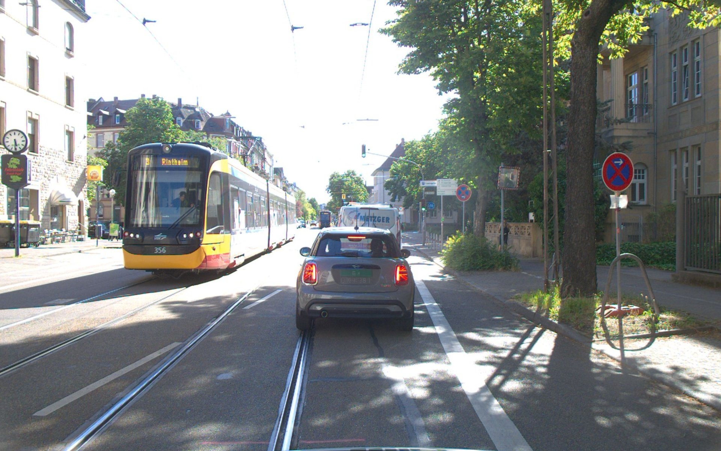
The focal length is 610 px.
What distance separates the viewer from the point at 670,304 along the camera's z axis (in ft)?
35.3

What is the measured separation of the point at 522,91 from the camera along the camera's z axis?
20575 millimetres

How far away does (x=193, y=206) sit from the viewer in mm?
16564

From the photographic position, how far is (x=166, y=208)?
1582 centimetres

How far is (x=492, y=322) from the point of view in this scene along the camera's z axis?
32.8 ft

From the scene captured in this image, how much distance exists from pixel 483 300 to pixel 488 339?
4.45 meters

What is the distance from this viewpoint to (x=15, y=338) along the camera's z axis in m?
8.12

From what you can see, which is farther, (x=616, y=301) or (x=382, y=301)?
(x=616, y=301)

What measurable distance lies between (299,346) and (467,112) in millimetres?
13516

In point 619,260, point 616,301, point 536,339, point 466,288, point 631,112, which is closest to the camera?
point 536,339

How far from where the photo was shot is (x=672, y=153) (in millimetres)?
26217

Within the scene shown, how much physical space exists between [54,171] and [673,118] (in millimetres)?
35025

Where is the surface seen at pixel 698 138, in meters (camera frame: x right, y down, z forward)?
(13.18, -3.14, 24.06)

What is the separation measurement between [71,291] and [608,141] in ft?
75.6

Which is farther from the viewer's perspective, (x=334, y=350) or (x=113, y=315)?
(x=113, y=315)

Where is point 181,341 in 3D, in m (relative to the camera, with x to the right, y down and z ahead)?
(-2.39, 1.47, 7.84)

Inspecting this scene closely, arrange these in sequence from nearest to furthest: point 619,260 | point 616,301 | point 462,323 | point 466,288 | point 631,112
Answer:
point 462,323
point 616,301
point 466,288
point 619,260
point 631,112

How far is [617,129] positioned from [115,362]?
2547cm

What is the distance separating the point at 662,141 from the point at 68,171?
35546 millimetres

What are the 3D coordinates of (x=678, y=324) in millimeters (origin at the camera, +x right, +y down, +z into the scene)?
(4590, 1437, 8929)

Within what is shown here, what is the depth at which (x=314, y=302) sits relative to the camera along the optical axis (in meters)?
8.25

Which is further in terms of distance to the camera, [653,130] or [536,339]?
[653,130]

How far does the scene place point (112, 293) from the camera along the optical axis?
13248 millimetres
